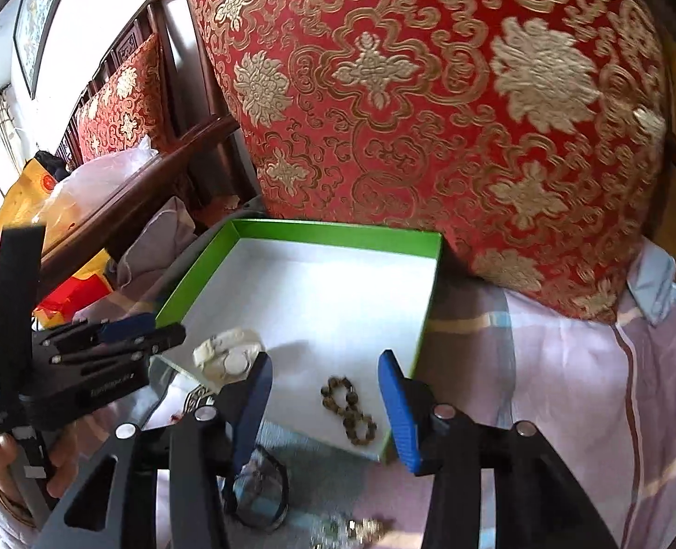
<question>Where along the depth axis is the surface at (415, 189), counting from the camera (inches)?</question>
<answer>8.8 in</answer>
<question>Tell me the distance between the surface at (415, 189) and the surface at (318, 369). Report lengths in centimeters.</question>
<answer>19.3 cm</answer>
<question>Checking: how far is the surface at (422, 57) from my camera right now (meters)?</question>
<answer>0.139 m</answer>
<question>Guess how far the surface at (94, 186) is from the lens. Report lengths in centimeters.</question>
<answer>30.9 cm</answer>
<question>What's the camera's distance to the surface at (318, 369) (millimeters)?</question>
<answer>275 mm</answer>
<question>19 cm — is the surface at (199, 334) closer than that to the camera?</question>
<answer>No</answer>
